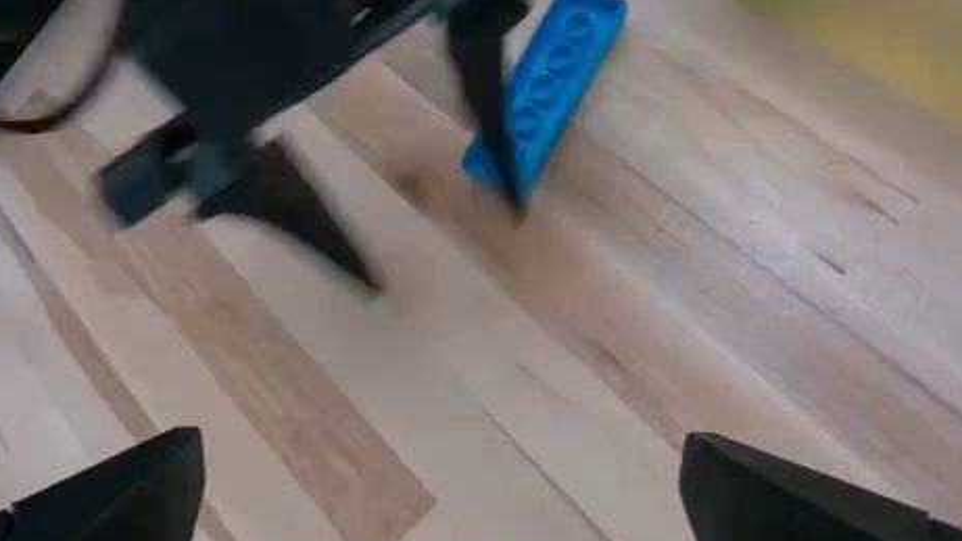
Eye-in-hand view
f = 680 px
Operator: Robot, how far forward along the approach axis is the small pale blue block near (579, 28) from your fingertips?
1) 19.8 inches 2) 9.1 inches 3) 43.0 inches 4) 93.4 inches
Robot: 2
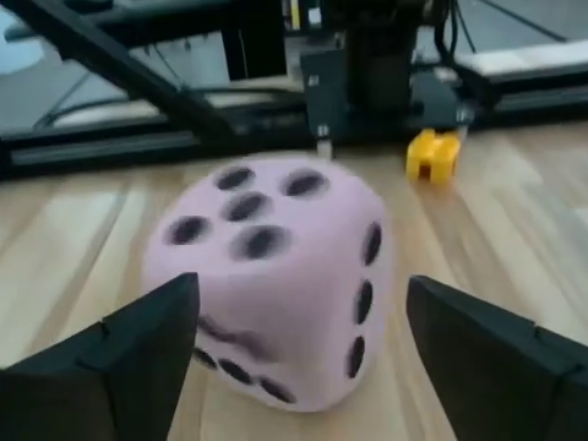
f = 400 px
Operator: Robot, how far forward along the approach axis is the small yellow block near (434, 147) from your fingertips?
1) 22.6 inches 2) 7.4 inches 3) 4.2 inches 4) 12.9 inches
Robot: 2
